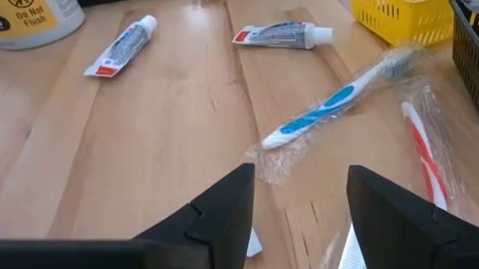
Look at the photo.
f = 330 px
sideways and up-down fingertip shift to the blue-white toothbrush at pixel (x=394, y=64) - 0.09m right and 0.00m up
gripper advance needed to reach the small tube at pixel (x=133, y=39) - 0.26m
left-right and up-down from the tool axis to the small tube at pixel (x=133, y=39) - 0.16m left and 0.02m up
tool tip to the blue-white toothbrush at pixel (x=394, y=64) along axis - 0.17m
